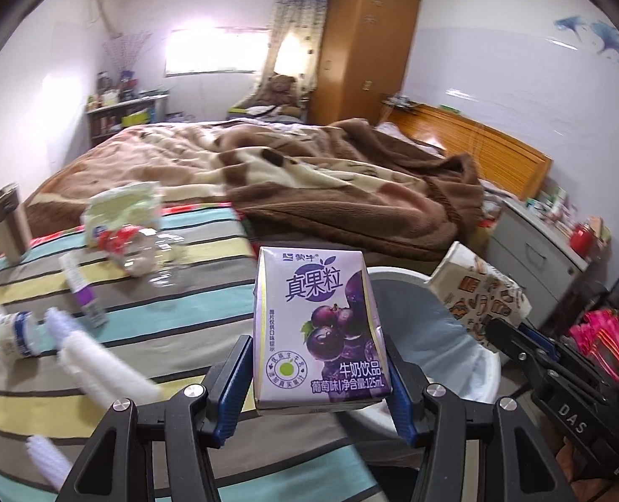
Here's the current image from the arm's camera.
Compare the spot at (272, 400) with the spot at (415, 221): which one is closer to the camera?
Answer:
the spot at (272, 400)
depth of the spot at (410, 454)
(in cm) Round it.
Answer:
19cm
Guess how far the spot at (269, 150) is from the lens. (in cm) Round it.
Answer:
74cm
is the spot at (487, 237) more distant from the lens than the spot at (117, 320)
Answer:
yes
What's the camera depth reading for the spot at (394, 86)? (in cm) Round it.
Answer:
177cm
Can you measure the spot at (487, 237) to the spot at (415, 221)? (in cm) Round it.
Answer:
41cm
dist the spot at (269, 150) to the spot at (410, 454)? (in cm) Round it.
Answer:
78cm
